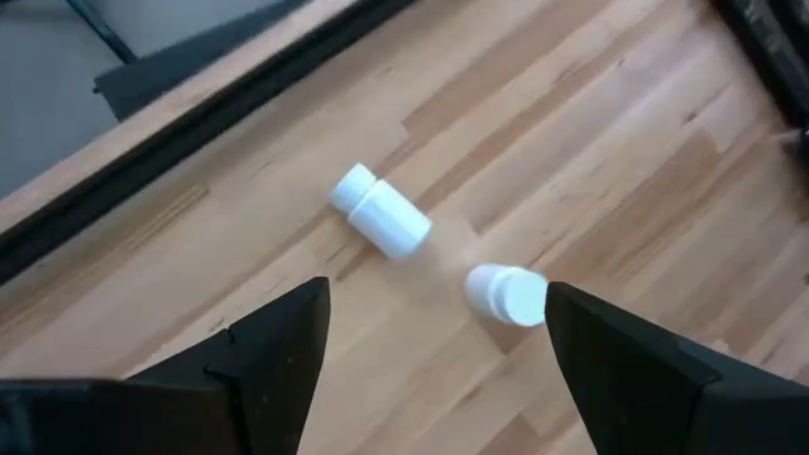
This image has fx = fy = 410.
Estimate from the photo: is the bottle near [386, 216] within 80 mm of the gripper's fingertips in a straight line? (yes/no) no
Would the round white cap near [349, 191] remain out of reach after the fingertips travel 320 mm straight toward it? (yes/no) no
